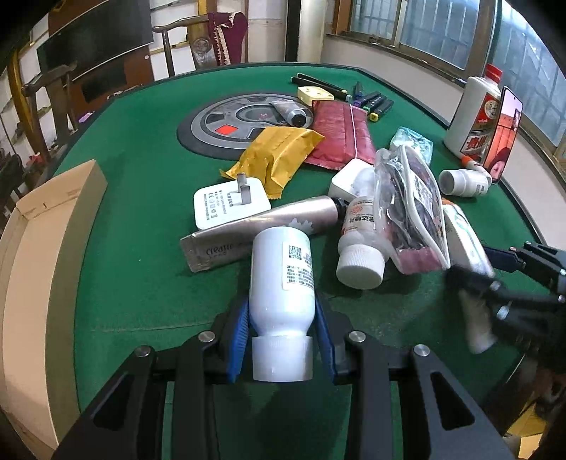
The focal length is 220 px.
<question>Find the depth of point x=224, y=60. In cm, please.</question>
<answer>88.7 cm</answer>
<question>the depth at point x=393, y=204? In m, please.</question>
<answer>0.116 m</answer>
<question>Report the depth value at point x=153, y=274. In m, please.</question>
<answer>0.134 m</answer>
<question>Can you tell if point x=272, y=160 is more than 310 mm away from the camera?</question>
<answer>no</answer>
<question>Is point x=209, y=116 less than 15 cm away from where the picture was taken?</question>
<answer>no</answer>
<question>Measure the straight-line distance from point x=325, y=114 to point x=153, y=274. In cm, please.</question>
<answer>24.6 cm</answer>
